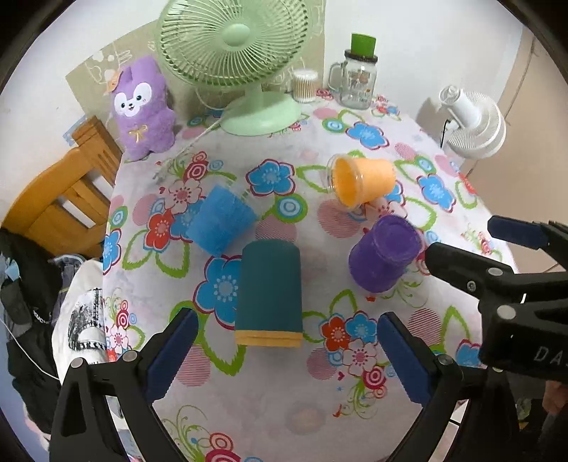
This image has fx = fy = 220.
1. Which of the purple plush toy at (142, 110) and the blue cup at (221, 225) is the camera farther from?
The purple plush toy
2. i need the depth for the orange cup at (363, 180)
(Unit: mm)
240 mm
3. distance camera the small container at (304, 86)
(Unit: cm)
39.1 cm
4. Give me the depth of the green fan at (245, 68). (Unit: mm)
222 mm
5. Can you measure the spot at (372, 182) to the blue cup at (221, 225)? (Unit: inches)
7.4 in
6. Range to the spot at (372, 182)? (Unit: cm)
24.8 cm
